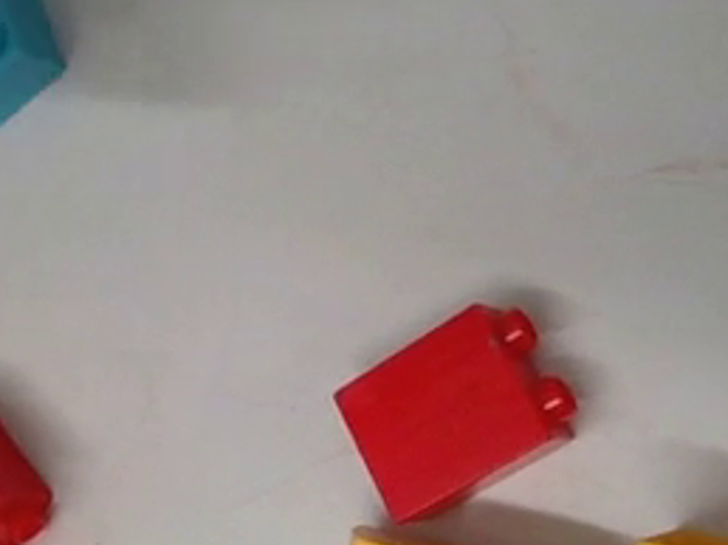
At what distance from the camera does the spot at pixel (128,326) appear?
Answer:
It's roughly 28.8 cm from the lens.
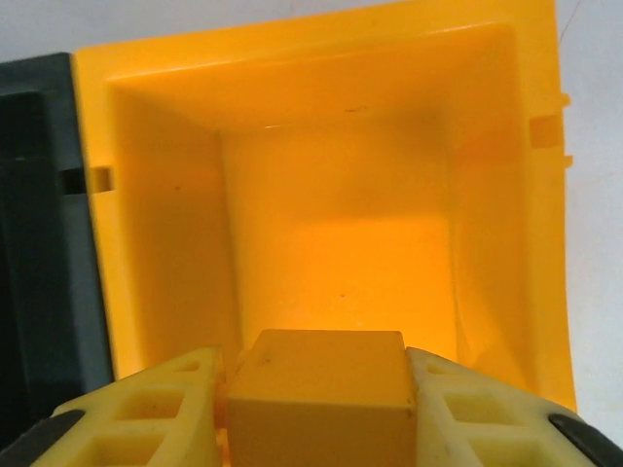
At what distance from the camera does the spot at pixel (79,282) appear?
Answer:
It's roughly 10.7 cm from the lens.
